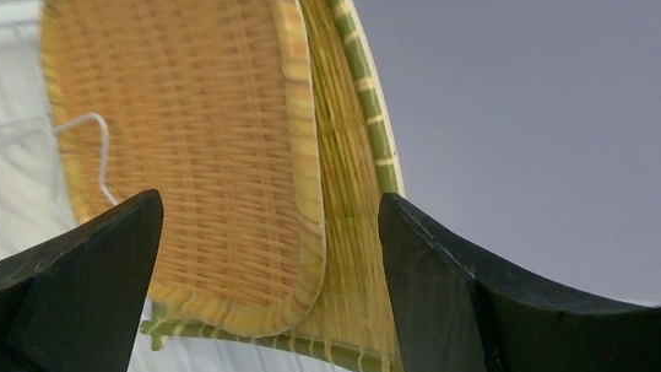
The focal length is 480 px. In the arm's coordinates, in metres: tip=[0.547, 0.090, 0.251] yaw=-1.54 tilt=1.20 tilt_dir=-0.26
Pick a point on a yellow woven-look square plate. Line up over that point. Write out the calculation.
Yellow woven-look square plate: at (361, 133)
Going straight down, the gripper lands at: (87, 229)
Error right in the image ≈ 0.048 m
Error up in the image ≈ 0.031 m
Image right, in the arm's axes = (cos(yaw), sin(yaw)) = (cos(-1.54), sin(-1.54)) = (0.031, -1.000)
Image up, in the arm's axes = (-sin(yaw), cos(yaw)) = (1.000, 0.031)
Move = error right × image right + error up × image up = 0.048 × (0.031, -1.000) + 0.031 × (1.000, 0.031) = (0.032, -0.047) m
Goal = tip + move = (0.547, 0.090) + (0.032, -0.047) = (0.579, 0.043) m
Distance to move = √(0.032² + (-0.047)²) = 0.057 m
Lined up to begin with (within 0.02 m)? 0.057 ≥ 0.02, so no
